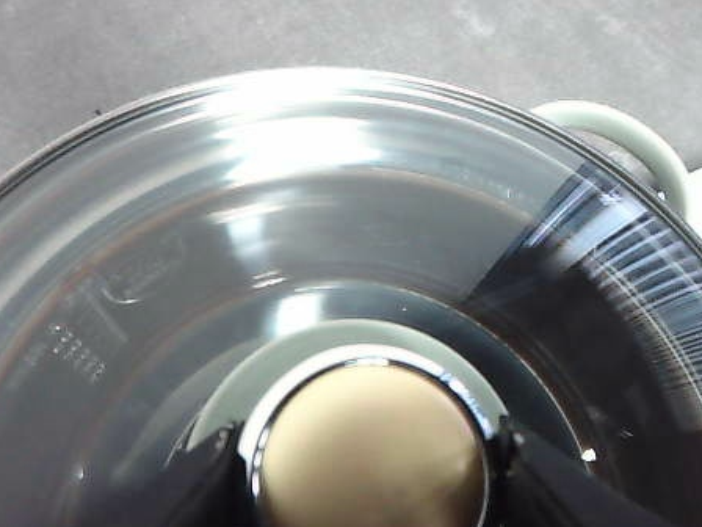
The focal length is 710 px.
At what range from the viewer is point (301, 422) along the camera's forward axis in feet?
0.374

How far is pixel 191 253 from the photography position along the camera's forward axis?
0.607 feet

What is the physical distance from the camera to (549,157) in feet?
0.598

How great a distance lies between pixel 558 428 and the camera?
193 mm

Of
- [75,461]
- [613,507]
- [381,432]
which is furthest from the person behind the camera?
[75,461]

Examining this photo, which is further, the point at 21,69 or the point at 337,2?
the point at 337,2

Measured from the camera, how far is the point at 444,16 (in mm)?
411

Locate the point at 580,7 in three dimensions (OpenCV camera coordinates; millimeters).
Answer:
(133, -148, 419)

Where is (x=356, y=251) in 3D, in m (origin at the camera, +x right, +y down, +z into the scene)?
(0.001, -0.003, 0.192)

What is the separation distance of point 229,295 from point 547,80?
0.273 metres

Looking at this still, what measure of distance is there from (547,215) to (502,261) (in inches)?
0.65

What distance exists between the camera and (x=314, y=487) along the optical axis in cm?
11.2

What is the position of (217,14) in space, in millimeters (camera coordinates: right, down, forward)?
(-74, -137, 403)

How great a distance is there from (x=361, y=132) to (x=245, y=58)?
231 millimetres

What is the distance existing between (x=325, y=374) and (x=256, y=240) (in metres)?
0.079

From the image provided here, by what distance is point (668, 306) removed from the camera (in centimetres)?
18.0

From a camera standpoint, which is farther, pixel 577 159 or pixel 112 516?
pixel 577 159

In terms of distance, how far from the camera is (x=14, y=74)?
1.249 ft

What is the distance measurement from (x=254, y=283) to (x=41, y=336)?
0.175ft

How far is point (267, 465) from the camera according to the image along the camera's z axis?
0.370 feet

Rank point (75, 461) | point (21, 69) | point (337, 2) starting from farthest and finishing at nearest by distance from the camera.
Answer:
point (337, 2), point (21, 69), point (75, 461)

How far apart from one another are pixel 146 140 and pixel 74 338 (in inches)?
2.04

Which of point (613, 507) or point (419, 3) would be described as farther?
point (419, 3)
